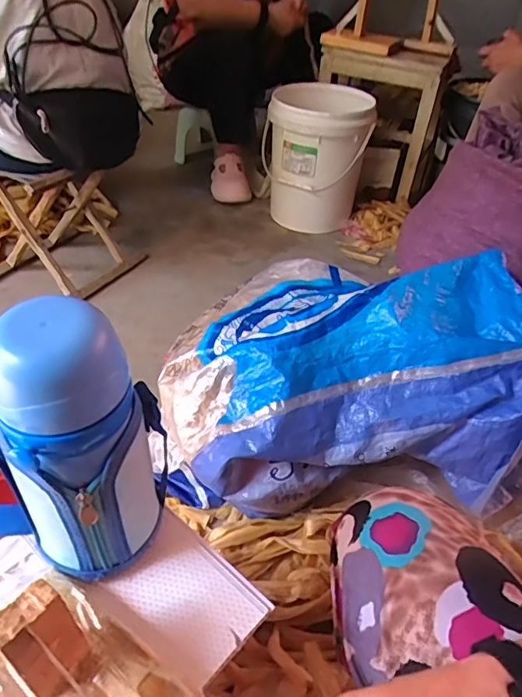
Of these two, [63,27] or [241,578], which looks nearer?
[241,578]

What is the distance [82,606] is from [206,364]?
426mm

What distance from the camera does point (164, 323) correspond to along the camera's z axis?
3.852 feet

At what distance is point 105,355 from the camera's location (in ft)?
0.964

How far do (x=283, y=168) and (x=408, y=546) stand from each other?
1.229 m

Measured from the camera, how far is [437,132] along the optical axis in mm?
1480

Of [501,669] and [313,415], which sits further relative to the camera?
[313,415]

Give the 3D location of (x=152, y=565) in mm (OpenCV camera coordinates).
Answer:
(-83, 166, 399)

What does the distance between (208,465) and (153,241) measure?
3.041 ft

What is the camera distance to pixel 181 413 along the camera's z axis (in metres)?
0.723

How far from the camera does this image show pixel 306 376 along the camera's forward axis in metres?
0.694

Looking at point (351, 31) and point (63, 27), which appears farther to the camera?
point (351, 31)

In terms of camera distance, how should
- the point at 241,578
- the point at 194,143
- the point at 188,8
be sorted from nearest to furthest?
the point at 241,578
the point at 188,8
the point at 194,143

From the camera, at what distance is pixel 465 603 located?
382 mm

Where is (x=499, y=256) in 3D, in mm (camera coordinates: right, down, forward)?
(347, -134, 757)

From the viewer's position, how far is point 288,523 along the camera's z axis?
31.34 inches

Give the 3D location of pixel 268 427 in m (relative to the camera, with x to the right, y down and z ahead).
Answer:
(0.009, 0.100, 0.659)

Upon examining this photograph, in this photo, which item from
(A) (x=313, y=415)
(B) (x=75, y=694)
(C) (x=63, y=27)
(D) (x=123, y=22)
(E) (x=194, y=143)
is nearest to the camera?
(B) (x=75, y=694)

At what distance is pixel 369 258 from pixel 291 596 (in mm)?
1002

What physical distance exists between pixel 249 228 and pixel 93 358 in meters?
1.292

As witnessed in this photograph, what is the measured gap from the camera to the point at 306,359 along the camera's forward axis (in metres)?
0.697

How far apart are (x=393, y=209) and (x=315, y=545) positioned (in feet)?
3.685

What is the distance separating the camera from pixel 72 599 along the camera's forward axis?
353 mm
